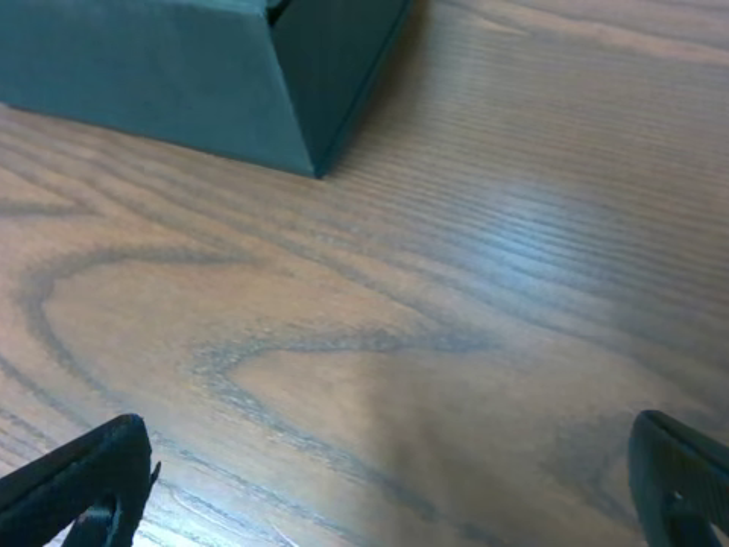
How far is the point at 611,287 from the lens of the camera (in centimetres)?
19.2

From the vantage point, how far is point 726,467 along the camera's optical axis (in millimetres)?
69

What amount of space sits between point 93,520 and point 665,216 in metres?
0.222

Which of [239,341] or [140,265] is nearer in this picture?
[239,341]

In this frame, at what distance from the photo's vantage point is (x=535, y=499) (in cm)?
16.1

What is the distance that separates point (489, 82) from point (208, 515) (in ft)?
0.762

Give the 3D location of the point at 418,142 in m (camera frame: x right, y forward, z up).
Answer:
(0.026, 0.238, 0.064)

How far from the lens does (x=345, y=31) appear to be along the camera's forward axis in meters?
0.212

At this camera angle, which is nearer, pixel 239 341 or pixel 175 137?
pixel 239 341

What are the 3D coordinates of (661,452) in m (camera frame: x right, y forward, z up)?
(0.050, 0.081, -0.030)

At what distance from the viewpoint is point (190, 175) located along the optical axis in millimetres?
244

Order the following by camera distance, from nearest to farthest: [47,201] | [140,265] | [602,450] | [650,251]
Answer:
1. [602,450]
2. [650,251]
3. [140,265]
4. [47,201]

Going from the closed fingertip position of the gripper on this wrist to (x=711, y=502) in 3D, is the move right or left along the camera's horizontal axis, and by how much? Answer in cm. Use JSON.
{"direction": "right", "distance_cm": 4.6}

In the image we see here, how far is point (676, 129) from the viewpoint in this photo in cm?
22.5

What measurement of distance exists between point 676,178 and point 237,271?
197mm

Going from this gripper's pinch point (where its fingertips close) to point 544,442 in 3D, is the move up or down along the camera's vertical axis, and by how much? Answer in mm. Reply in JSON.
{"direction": "down", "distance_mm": 24}

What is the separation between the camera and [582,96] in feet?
0.791

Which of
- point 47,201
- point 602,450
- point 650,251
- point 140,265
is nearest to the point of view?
point 602,450

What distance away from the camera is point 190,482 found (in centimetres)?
17.6

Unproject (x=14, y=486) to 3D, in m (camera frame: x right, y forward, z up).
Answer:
(-0.048, 0.069, -0.029)

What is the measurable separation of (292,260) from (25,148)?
169mm

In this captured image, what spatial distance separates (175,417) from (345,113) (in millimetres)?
154

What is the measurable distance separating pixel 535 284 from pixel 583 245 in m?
0.028

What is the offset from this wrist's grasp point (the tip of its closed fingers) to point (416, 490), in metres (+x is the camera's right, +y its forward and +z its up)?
(0.015, 0.071, -0.039)

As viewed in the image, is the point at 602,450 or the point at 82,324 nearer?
the point at 602,450

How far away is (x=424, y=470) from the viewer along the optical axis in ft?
0.554

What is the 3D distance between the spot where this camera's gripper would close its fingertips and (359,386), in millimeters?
91
